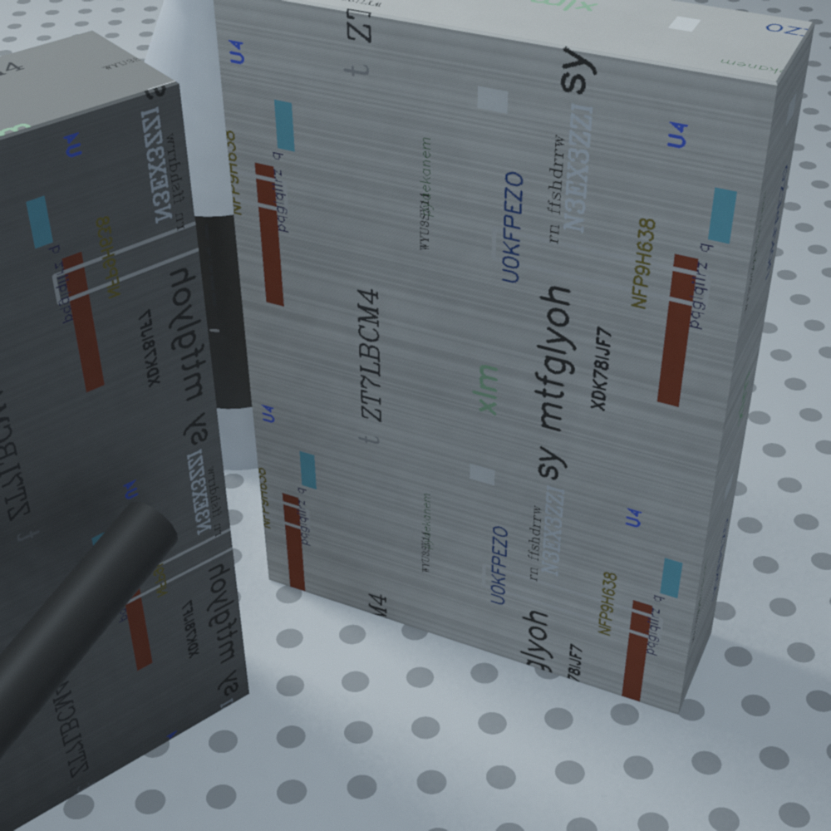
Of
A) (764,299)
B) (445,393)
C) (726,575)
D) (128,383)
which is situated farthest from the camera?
(726,575)

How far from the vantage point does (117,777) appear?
22.90 inches

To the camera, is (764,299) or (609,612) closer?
(764,299)

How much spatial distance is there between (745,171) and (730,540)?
11.13 inches

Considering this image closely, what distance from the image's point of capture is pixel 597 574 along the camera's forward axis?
57.9 centimetres

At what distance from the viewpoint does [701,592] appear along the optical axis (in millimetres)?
574

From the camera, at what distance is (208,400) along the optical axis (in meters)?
0.517

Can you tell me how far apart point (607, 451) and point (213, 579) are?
0.164 m

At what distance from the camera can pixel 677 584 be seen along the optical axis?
0.563 metres

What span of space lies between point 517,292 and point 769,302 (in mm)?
390

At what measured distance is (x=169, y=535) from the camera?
495 millimetres

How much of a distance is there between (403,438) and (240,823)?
0.546 feet

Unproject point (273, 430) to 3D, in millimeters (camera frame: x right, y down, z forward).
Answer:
(-61, 7, 613)

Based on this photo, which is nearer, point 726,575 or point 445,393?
point 445,393

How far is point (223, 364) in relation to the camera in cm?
69.7

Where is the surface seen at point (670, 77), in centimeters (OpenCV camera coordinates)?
(8.0, -10.6, 44.5)

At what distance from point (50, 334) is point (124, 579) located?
0.284 ft

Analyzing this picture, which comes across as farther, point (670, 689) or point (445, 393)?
point (670, 689)

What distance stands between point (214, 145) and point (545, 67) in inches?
8.30

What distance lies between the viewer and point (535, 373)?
1.751 ft

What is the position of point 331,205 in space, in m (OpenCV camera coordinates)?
(-0.032, -0.078, 0.530)

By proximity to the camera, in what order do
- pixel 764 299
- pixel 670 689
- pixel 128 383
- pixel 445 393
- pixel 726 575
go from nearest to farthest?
pixel 128 383 → pixel 764 299 → pixel 445 393 → pixel 670 689 → pixel 726 575

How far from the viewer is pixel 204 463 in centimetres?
53.1
